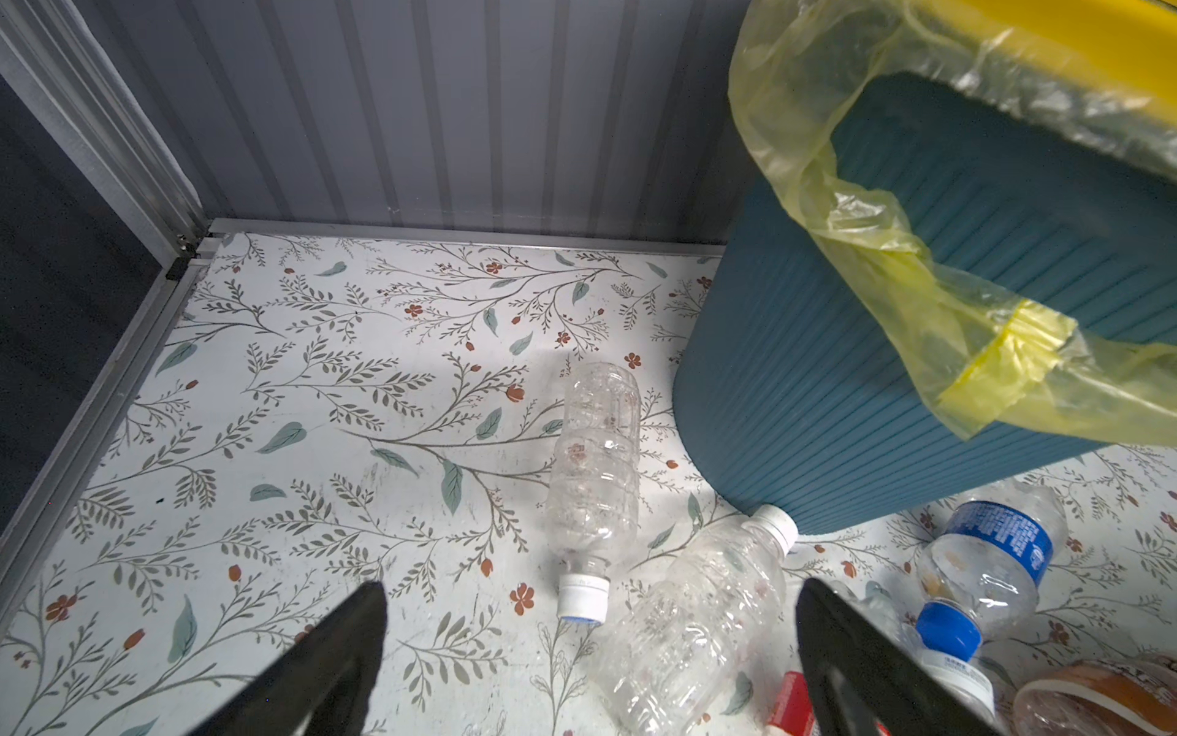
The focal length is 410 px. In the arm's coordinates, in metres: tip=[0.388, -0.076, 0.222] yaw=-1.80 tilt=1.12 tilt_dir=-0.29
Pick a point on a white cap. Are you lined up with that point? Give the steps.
White cap: at (582, 604)
Spot straight below the gripper: (541, 671)
Gap right in the picture ≈ 0.020 m
Gap up in the picture ≈ 0.028 m
Picture right, in the arm's axes = (cos(yaw), sin(yaw)) = (cos(-1.80), sin(-1.80)) = (-0.227, -0.974)
Picture up, in the arm's axes = (-sin(yaw), cos(yaw)) = (0.974, -0.227)
Move = gap right × picture right + gap up × picture up = 0.020 × (-0.227, -0.974) + 0.028 × (0.974, -0.227) = (0.023, -0.026) m
Target = tip + move = (0.388, -0.076) + (0.023, -0.026) = (0.411, -0.102) m
Distance to move = √(0.023² + (-0.026)²) = 0.035 m
Lined up (within 0.02 m)? 0.035 ≥ 0.02, so no
